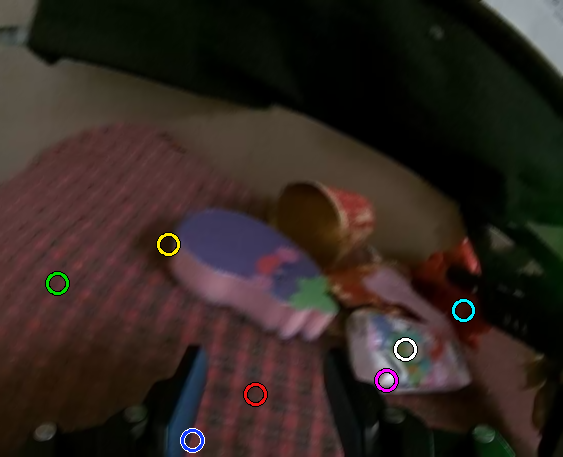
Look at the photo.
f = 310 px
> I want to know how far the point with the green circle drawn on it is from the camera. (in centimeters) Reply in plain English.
Roughly 14.8 centimeters from the viewpoint.
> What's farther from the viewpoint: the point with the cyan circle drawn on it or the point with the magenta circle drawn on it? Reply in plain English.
Farther: the point with the cyan circle drawn on it
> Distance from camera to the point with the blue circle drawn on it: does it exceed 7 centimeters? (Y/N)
Y
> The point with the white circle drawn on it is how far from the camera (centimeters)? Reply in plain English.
18.9 centimeters from the camera.
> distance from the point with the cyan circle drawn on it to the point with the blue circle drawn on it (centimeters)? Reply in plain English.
It comes to 22.7 centimeters.
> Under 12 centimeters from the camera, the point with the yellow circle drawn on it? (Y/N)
N
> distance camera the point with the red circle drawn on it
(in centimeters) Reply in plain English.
Somewhere near 14.9 centimeters.
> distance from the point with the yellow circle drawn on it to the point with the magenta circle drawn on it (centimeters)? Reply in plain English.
My estimate is 17.2 centimeters.
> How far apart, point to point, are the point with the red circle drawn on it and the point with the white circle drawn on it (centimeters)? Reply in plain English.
About 10.7 centimeters.
